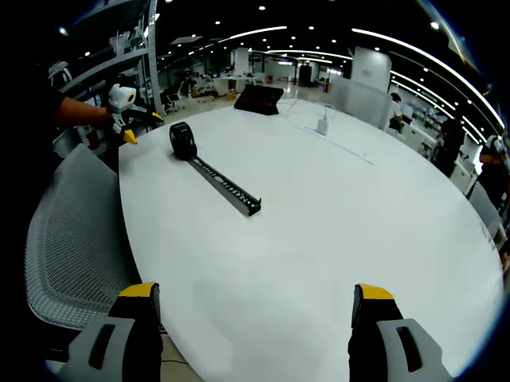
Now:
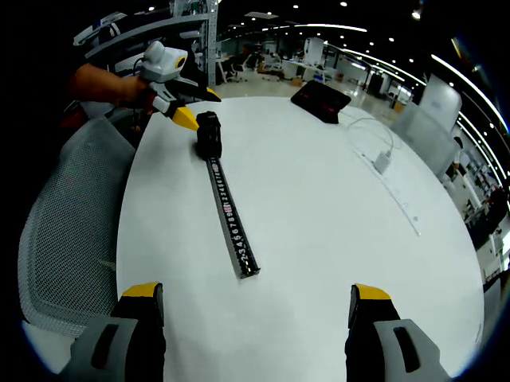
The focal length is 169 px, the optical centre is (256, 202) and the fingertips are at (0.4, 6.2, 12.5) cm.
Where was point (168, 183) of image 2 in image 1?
[158, 183]
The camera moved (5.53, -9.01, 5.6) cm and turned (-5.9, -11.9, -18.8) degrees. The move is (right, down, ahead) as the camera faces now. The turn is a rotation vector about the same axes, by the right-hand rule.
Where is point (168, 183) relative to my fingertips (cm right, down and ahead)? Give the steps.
Same point in image 1: (158, 183)
Lens distortion: noticeable, but triangulation still works here
With the camera's turn undone = (158, 183) rotated by (5.9, 11.9, 18.8) degrees = (211, 144)
Shift in x = 211 - 168 = 43 px
Pixels from centre = 211 - 256 = -45 px
Depth = (focal length * move right - pixels from centre * move ahead) / shift = (169 * 5.53 - (-45) * 5.6) / 43 = (934.57 - (-252)) / 43 = 1186.57 / 43 = 27.6 cm
Right of the camera ~ -15.9 cm
Down from the camera ~ -3.4 cm
Offset = (right, down, depth) - fingertips = (-15.9, -3.4, 27.6) - (0.4, 6.2, 12.5) = (-16.3, -9.6, 15.1) cm
Is that point where the fingertips would close? no
